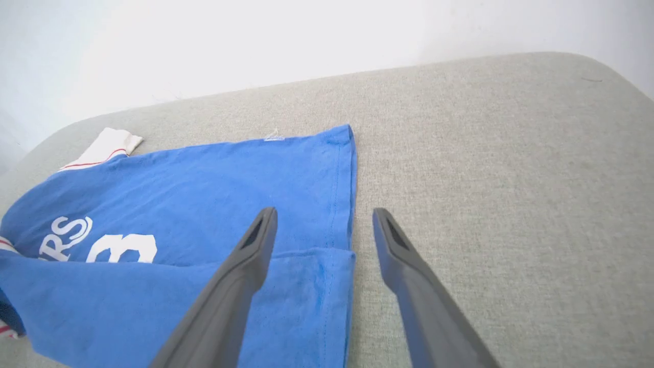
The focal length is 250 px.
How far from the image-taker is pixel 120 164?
1.020 feet

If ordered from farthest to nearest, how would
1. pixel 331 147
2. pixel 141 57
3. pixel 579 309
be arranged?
pixel 141 57, pixel 331 147, pixel 579 309

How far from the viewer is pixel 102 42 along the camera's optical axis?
55.8 cm

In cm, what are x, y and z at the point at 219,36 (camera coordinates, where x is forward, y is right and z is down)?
(51.6, -21.8, -30.4)

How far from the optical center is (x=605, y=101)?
0.835ft

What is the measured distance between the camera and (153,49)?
0.56m

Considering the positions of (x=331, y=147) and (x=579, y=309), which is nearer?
(x=579, y=309)

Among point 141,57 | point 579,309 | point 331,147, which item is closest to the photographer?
point 579,309

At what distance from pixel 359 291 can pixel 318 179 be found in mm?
104

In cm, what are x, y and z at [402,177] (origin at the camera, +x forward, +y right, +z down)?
(22.4, 6.8, -0.5)

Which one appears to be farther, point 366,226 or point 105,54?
point 105,54

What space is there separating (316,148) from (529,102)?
23.5 cm

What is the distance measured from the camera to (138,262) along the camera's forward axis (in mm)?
206

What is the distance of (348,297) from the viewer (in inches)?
6.31

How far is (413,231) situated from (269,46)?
49.3 cm

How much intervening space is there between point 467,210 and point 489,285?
0.183ft

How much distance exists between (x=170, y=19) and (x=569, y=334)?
2.357 ft

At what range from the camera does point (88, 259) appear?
0.24 meters

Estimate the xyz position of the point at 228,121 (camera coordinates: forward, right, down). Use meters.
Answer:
(0.354, -0.136, -0.086)

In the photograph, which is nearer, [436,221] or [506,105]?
[436,221]

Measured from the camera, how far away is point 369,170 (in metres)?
0.24

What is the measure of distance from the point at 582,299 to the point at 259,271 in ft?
0.63

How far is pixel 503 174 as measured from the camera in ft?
0.68
